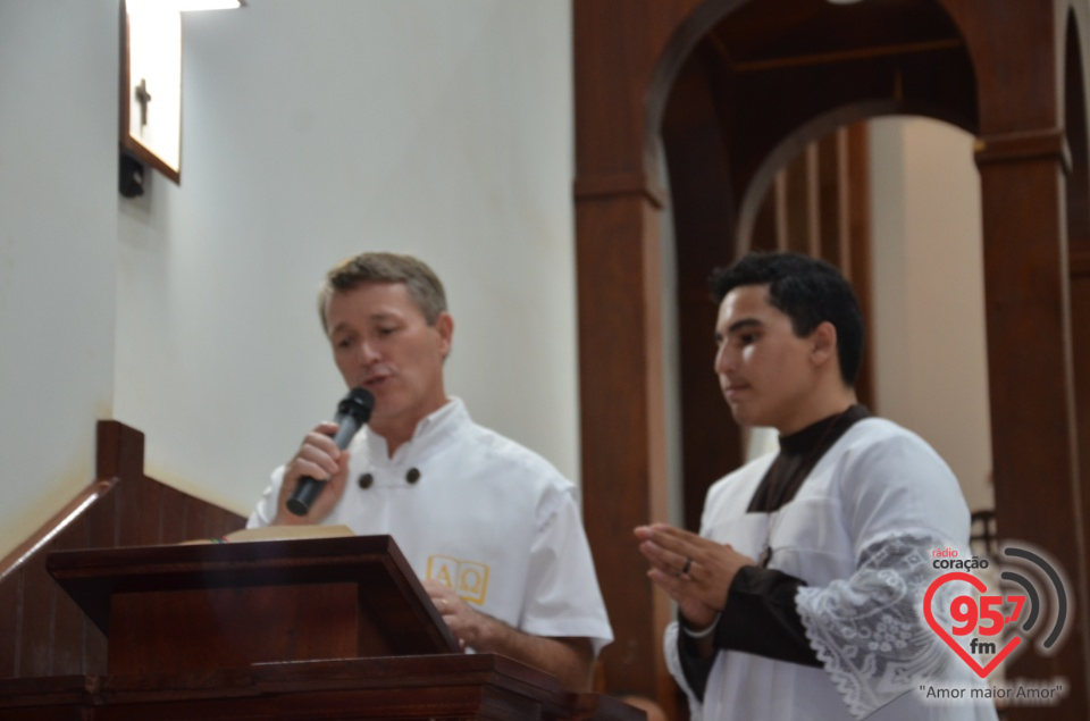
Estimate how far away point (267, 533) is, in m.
2.135
